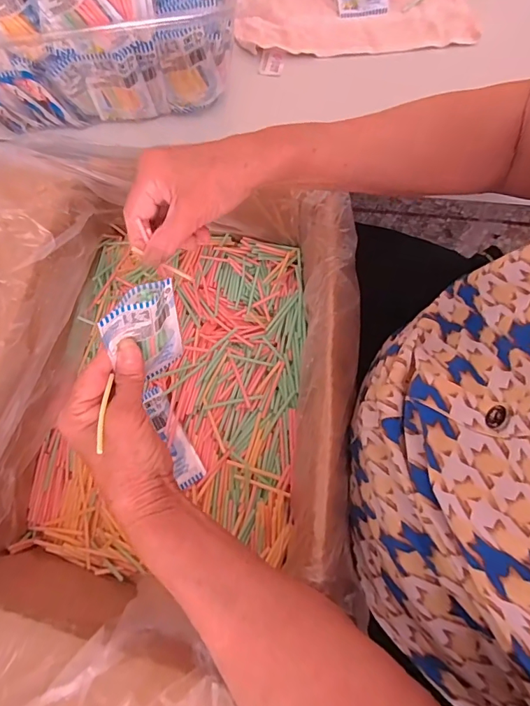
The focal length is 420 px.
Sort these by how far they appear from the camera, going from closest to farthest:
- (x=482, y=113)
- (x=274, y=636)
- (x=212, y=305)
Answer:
(x=274, y=636)
(x=482, y=113)
(x=212, y=305)

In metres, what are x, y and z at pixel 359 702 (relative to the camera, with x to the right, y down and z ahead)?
(0.042, 0.172, 0.255)

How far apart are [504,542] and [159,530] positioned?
0.617 feet

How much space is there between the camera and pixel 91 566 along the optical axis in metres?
0.427

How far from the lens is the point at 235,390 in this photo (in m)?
0.457

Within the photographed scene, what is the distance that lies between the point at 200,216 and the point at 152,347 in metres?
0.116

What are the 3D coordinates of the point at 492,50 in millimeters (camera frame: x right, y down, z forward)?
(290, -395, 532)

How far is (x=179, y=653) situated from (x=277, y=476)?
0.169m

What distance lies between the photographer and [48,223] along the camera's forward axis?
34.8cm

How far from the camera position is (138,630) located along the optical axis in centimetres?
29.5

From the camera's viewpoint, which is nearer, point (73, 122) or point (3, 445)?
point (3, 445)

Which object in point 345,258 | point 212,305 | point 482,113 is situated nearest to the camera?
point 482,113

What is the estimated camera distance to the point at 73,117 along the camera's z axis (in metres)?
0.412

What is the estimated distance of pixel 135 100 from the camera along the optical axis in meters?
0.399

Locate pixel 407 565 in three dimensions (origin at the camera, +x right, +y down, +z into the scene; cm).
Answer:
(8.5, 12.8, 30.9)

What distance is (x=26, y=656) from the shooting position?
0.279 meters

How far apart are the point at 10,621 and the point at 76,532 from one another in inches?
5.88

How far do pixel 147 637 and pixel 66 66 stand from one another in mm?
477

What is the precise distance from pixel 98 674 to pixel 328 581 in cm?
15.5

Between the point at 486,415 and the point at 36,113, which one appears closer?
the point at 486,415

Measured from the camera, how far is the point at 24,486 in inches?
16.38

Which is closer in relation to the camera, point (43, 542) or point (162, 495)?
point (162, 495)

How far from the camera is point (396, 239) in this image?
536 millimetres
